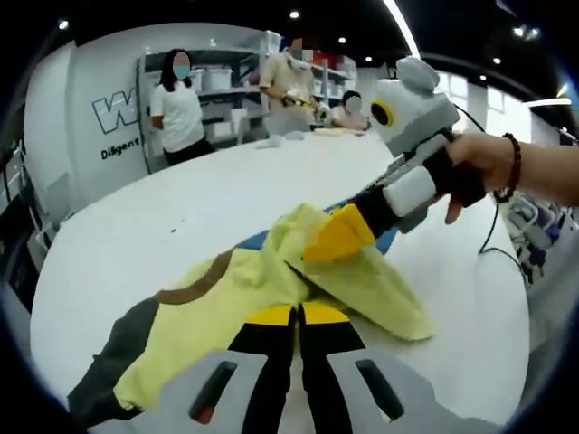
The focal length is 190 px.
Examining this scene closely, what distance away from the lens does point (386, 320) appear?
0.448 feet

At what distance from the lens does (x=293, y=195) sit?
39.7 centimetres

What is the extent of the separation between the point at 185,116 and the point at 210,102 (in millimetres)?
1400

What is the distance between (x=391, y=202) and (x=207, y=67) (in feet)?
9.932

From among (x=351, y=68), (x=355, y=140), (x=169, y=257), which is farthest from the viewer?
(x=351, y=68)

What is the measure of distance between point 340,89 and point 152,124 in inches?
146.08

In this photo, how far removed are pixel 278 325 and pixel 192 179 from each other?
1.913 feet

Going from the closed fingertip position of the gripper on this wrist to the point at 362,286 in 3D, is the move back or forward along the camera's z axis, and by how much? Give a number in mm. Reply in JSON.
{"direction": "forward", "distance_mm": 25}

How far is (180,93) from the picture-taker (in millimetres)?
1018

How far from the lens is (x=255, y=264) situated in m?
0.210

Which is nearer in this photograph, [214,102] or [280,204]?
[280,204]

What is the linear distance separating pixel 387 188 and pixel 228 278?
18.2 centimetres

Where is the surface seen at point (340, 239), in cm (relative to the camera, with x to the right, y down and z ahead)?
(3.1, 1.5, 12.3)

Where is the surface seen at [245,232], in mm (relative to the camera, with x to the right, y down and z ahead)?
(-74, 25, 289)

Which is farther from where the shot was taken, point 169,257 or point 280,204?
point 280,204

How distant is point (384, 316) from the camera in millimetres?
138

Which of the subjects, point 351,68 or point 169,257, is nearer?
point 169,257

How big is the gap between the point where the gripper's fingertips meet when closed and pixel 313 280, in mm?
34

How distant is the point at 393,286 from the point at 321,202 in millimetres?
241

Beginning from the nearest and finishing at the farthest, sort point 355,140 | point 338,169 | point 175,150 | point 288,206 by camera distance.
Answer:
point 288,206
point 338,169
point 355,140
point 175,150

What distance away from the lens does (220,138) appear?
1.949 m

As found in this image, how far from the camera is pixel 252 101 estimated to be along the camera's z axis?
2.647m

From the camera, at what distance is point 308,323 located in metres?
0.083

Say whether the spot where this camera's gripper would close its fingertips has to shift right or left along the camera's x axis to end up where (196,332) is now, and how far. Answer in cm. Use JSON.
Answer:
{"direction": "left", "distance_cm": 8.9}

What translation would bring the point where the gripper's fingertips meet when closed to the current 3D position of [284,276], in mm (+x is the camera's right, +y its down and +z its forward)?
(-6, 3, 43)

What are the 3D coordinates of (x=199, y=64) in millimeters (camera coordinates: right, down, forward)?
(-1264, -2040, 1732)

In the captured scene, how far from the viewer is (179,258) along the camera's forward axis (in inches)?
9.35
